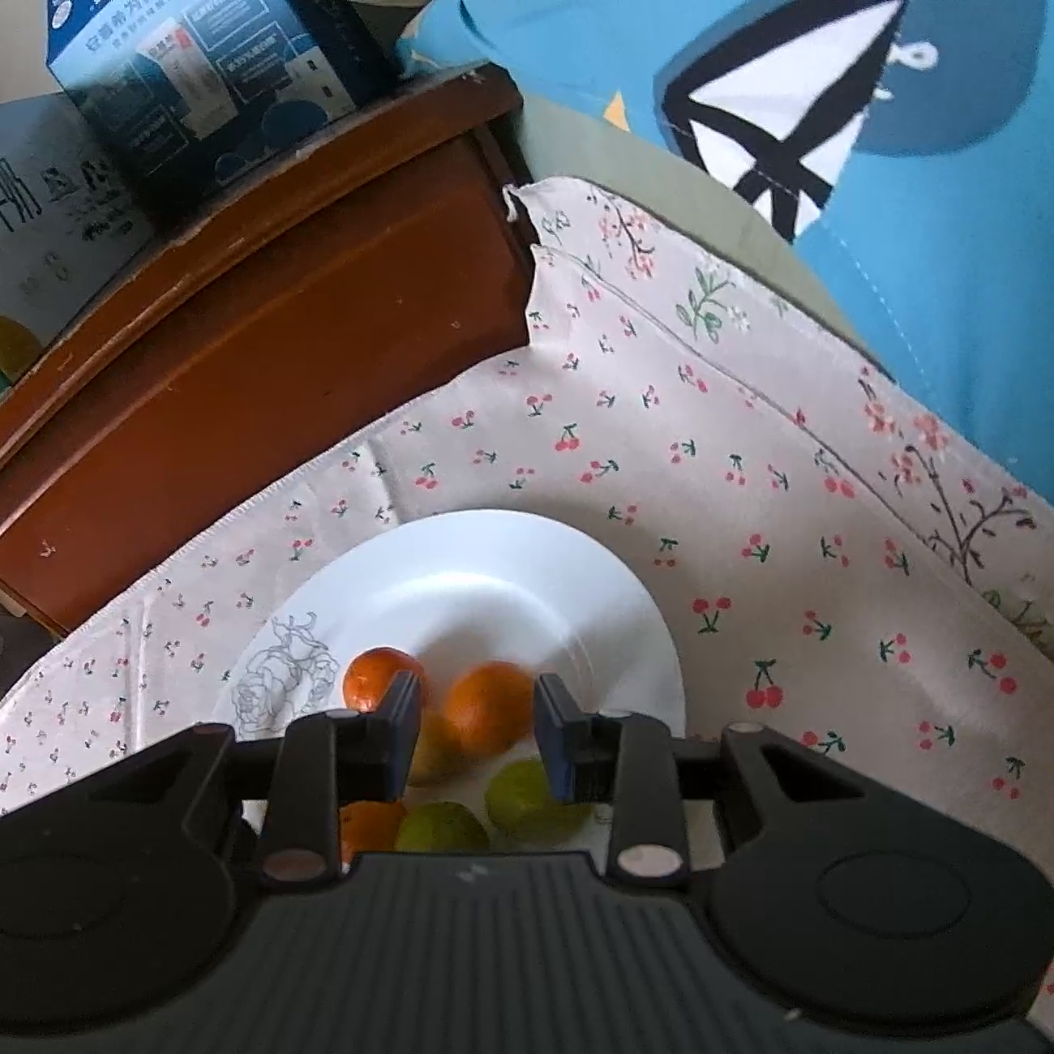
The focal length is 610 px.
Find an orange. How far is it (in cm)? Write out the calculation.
Pixel: (490, 704)
Opposite edges: (473, 669), (511, 745)
Size in the image = sqrt((511 - 473)**2 + (745 - 669)**2) = 85 px
True size ~ 2.9 cm
Depth = focal length * true size / size in the image = 610 * 2.9 / 85 = 20.8 cm
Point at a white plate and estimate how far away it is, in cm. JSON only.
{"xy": [459, 590], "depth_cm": 25.1}
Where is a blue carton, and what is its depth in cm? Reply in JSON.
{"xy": [193, 89], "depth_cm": 35.0}
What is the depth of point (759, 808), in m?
0.062
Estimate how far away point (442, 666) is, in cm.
23.3
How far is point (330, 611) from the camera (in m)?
0.270
